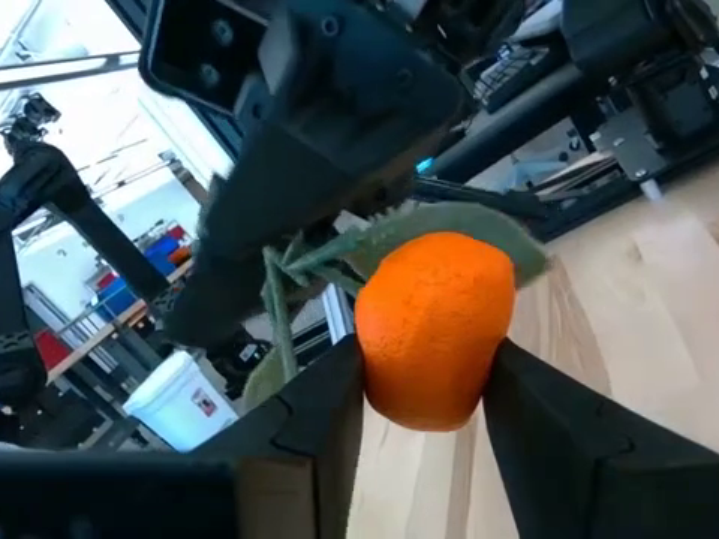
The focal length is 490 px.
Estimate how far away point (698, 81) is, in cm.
39.0
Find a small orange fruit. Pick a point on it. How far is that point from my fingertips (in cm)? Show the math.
Where the fingertips would meet: pixel (425, 354), depth ≈ 10.9 cm
Small orange fruit: pixel (435, 298), depth ≈ 9.3 cm
Ahead = object depth - fingertip depth = 9.3 - 10.9 = -1.6 cm
Right of the fingertips ≈ 0.0 cm
Down from the fingertips ≈ -1.3 cm
Distance = √(ahead² + right² + down²) = √((-1.6)² + 0.0² + (-1.3)²) = 2.1 cm
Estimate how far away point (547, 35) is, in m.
0.845
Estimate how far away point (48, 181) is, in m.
0.559
